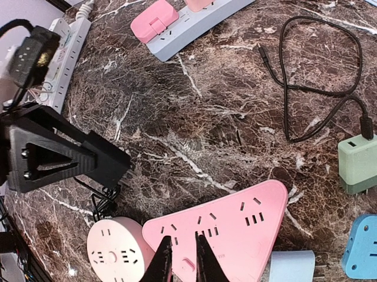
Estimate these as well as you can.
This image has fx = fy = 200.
What is the lateral distance, with direction, from the gripper tips to the green charger located at x=358, y=163, in m? Answer in JSON. Use signs: + is right.
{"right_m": 0.143}

Along the gripper's pointing direction, would the green charger located at x=358, y=163 lie beyond a 0.09 m advance? Answer in JSON.
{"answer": false}

In the tool frame, what's the up-or-down component of the offset to the green charger located at x=358, y=163 from the tool axis, in m? Answer in JSON. Positive means down.
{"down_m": -0.019}

